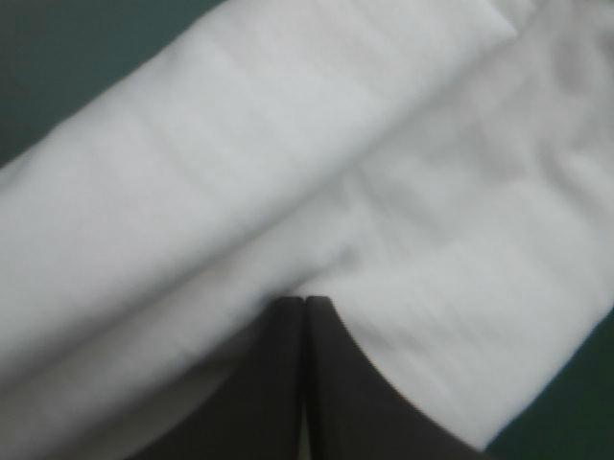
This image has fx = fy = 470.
Please report the distance between the lens and the point at (341, 173). A rough figure will do. Reply in plain English. Looks like 5 inches.
Where along the depth axis is the T-shirt seen at (240, 144), counting from the camera? A rough figure will do. Reply in plain English. I'd say 4 inches.
What's the extra depth of the point at (577, 84) beyond the point at (140, 163)? A rough figure will do. Reply in plain English. That's about 2 inches.
am i right that the point at (382, 278) is further from camera than the point at (152, 147) yes
Judging by depth only, is the point at (129, 394) nearer to the viewer than the point at (509, 286)? yes
